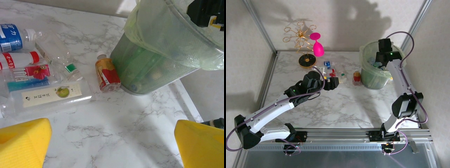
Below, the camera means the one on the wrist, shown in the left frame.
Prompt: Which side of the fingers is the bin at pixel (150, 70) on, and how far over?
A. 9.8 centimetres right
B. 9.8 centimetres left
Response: A. 9.8 centimetres right

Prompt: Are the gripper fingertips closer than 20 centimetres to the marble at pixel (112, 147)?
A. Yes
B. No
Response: B. No

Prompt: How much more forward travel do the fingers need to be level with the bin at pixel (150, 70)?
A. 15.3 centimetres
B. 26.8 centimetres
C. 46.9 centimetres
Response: B. 26.8 centimetres

